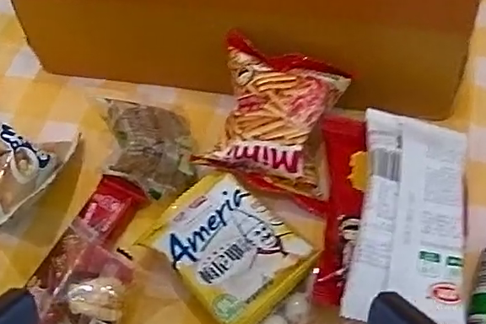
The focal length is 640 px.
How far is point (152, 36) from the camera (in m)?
0.402
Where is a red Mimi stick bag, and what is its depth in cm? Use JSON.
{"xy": [283, 110], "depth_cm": 35.5}
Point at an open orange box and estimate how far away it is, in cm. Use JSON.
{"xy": [240, 13], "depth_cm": 36.7}
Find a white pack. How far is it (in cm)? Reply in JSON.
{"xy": [409, 215], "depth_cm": 31.8}
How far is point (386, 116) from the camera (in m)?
0.368
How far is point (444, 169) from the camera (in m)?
0.339
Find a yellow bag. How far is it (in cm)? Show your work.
Position in the image: (240, 253)
Opposite edges: (188, 292), (271, 211)
Apparent span = sqrt((271 - 188)^2 + (292 - 211)^2) = 116 px
True span ≈ 6.3 cm
Depth = focal length * true span / apparent span = 640 * 6.3 / 116 = 34.8 cm
